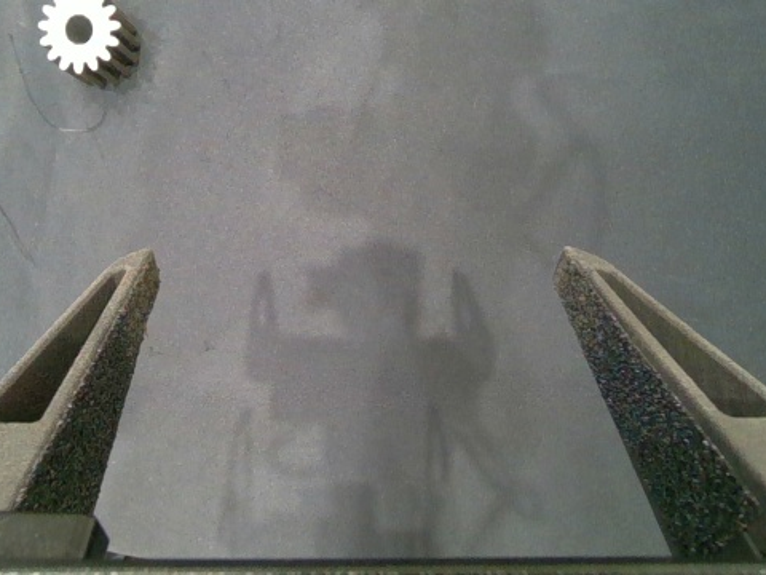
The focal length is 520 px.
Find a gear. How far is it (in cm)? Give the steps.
Position in the image: (90, 39)
Opposite edges: (42, 43), (139, 43)
Span in pixels = 139 - 42 = 97 px
True span ~ 4.7 cm
Distance from the camera = focal length * true span / span in pixels = 520 * 4.7 / 97 = 25.2 cm
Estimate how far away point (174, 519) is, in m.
0.30
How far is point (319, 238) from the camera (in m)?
0.28
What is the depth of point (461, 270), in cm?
27.1
